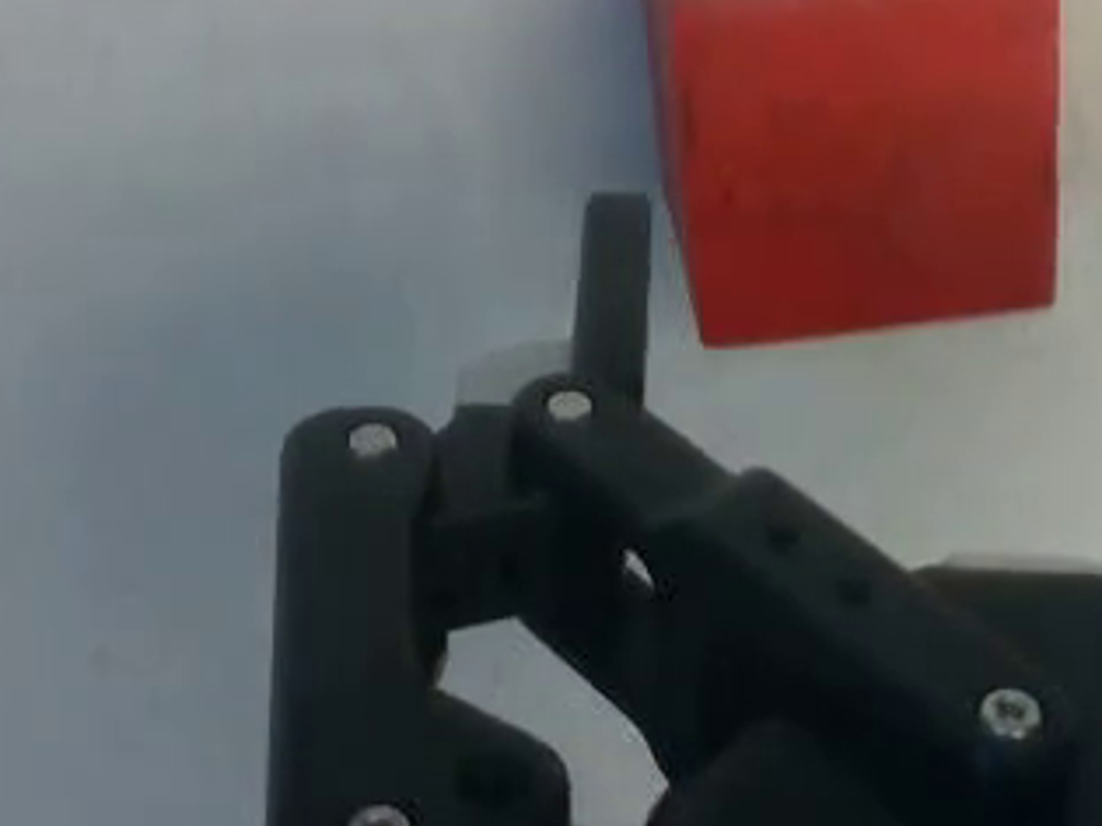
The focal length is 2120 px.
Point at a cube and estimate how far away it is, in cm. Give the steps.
Pixel: (851, 89)
Edge pixels: (662, 113), (1059, 73)
Span in pixels = √((1059 − 662)² + (113 − 73)²) = 399 px
Physical span ≈ 4.9 cm
Depth = focal length × physical span / span in pixels = 2120 × 4.9 / 399 = 26.0 cm
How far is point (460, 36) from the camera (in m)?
0.305
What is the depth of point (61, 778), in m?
0.376
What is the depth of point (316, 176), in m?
0.315
